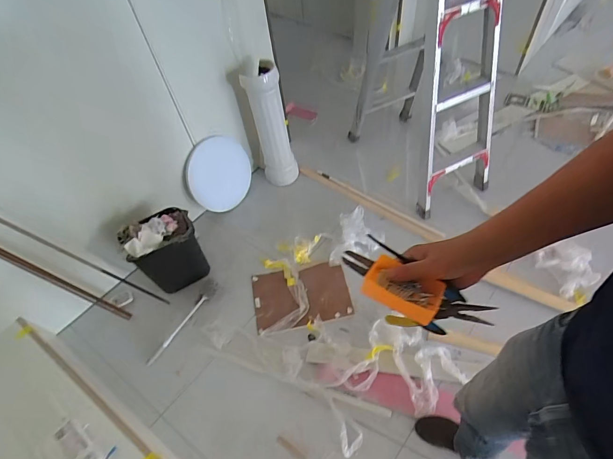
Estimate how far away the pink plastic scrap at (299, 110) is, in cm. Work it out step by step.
Endpoints: (285, 108), (317, 115)
Real size ≈ 16.1 cm
Apparent size = √((317 − 285)² + (115 − 108)²) = 33 px
Focal length ≈ 350 px
Distance from the camera = focal length × real size ÷ apparent size = 350 × 16.1 ÷ 33 = 170.8 cm
